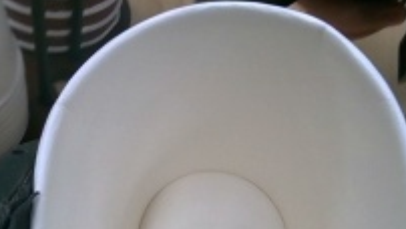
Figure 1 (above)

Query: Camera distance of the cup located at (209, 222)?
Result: 0.109 metres
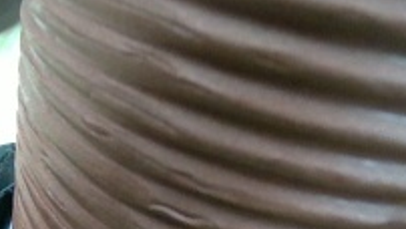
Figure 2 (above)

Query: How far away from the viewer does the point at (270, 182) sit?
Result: 0.044 metres
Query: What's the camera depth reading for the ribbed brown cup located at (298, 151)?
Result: 0.043 metres
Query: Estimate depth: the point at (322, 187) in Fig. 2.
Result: 0.044 metres
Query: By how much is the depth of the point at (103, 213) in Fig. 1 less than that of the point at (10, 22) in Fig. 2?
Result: 0.114 metres
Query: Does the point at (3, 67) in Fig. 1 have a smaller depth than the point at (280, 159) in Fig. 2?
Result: no
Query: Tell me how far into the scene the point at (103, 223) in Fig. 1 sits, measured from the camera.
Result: 0.090 metres
